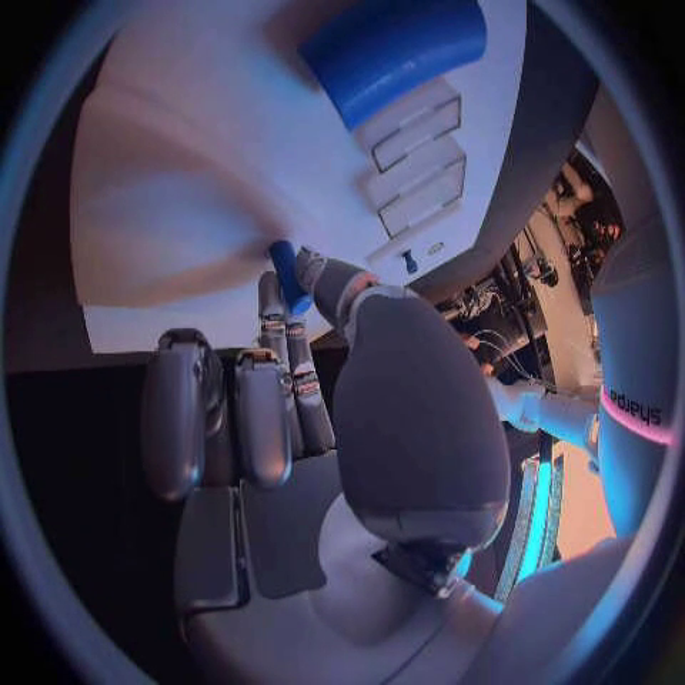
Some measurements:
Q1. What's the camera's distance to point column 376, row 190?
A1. 0.117 m

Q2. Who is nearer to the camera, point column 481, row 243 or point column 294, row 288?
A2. Point column 294, row 288

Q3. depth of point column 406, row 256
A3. 0.209 m

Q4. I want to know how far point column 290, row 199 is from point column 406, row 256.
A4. 0.151 m

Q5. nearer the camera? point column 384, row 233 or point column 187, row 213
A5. Point column 187, row 213

